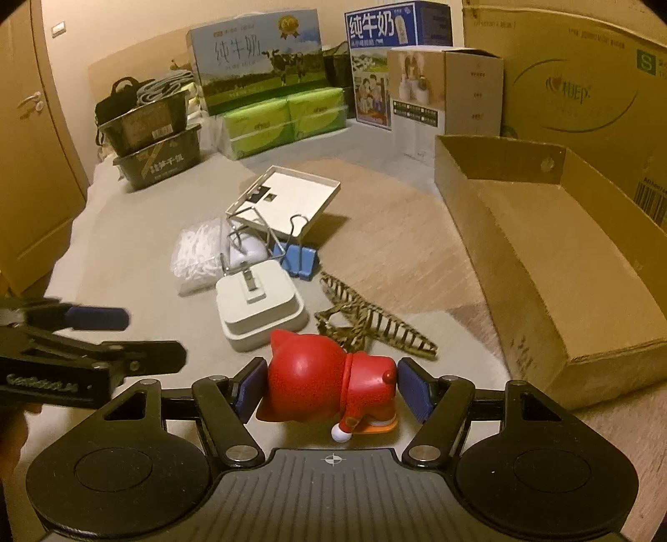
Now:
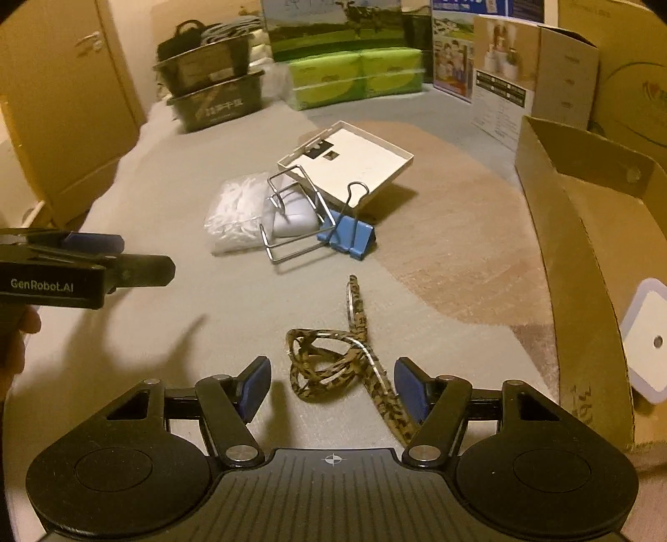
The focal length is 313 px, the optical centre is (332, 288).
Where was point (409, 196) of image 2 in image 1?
[344, 222]
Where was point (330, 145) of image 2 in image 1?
[268, 188]
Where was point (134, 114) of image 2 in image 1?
[77, 177]
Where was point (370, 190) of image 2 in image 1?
[308, 220]
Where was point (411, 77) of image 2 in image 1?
[335, 115]
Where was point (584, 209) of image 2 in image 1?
[503, 204]
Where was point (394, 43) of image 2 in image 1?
[317, 85]
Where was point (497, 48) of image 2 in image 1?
[409, 77]
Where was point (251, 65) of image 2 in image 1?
[188, 119]
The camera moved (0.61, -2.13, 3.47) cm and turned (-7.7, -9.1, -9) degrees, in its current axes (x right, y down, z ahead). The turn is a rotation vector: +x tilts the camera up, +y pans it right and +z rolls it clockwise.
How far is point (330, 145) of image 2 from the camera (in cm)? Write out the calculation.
Match in image 1: (268, 188)
Lens distortion: too large to triangulate
Depth by eye ≈ 27.5 cm
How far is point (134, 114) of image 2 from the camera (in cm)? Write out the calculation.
Match in image 1: (77, 177)
Lens distortion: too large to triangulate
Depth by eye ≈ 124.5 cm
